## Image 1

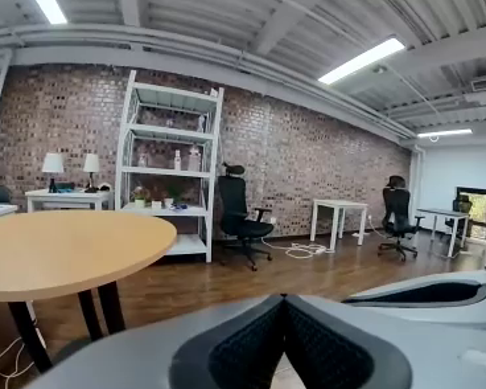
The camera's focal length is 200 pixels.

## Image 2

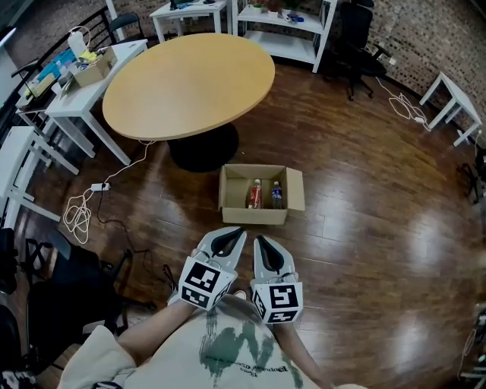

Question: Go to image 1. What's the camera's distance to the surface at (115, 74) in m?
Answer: 2.3 metres

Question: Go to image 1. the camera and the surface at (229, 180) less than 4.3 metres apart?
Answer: yes

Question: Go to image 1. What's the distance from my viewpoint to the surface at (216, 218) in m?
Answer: 2.9 metres

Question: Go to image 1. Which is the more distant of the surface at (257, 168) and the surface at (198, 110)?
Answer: the surface at (257, 168)

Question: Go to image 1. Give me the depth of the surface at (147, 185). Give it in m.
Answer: 2.5 metres

